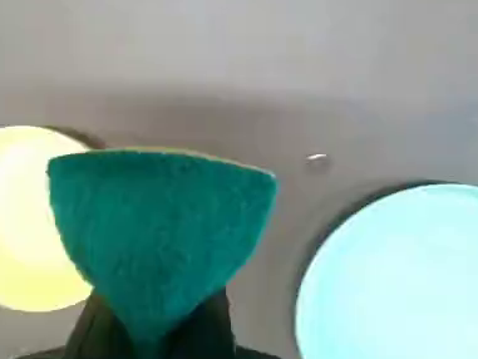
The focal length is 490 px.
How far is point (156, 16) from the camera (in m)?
0.31
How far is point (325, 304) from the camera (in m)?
0.34
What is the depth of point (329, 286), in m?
0.34
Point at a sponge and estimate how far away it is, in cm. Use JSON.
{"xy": [161, 229], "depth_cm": 12.0}
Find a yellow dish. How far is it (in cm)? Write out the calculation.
Position in the image: (5, 217)
Opposite edges: (10, 127), (10, 309)
Apparent size = 309 − 127 = 182 px
Actual size ≈ 11.6 cm
Depth = focal length × actual size ÷ apparent size = 490 × 11.6 ÷ 182 = 31.2 cm
